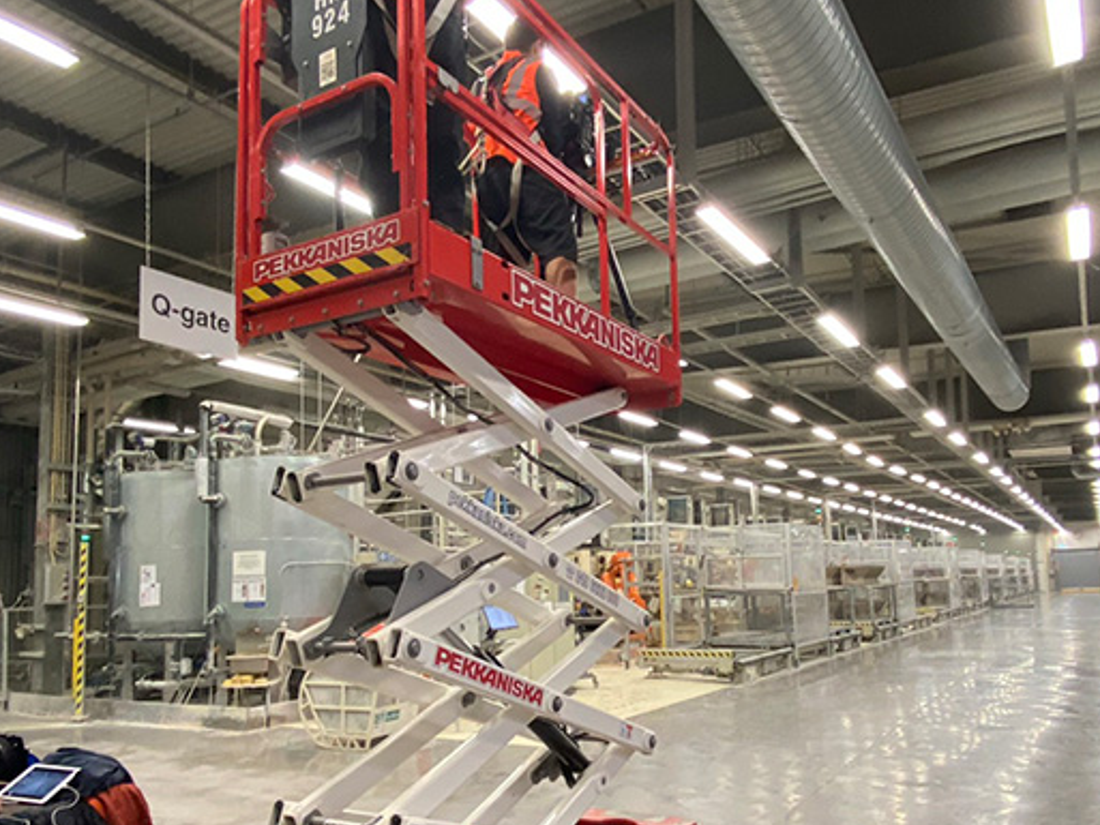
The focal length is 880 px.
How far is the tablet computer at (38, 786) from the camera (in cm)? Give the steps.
Edge pixels: (0, 796), (79, 768)
Real span ≈ 30.5 cm
Apparent span = √((79 − 0)² + (796 − 768)²) = 84 px
Distance = focal length × real span / apparent span = 880 × 30.5 / 84 = 319.5 cm
